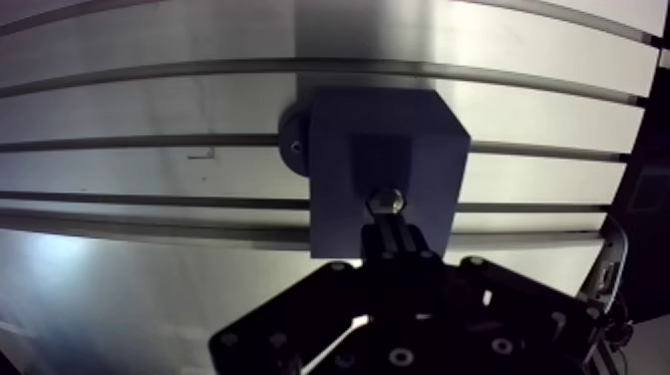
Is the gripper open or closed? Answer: The gripper's fingers appear to be closed together, around or against a small shiny metal item.
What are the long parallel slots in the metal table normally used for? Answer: They are normally used for fastening fixtures or workpieces to the table.
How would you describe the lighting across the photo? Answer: The lighting is uneven, with bright reflections on the metal surface and very dark areas around the gripper.
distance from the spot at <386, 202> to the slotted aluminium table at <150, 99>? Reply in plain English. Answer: A string stretched from the spot at <386, 202> to the slotted aluminium table at <150, 99> would measure 16.5 centimetres.
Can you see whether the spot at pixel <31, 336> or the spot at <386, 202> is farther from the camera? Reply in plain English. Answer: Out of the spot at pixel <31, 336> and the spot at <386, 202>, the one further from the camera is the spot at pixel <31, 336>.
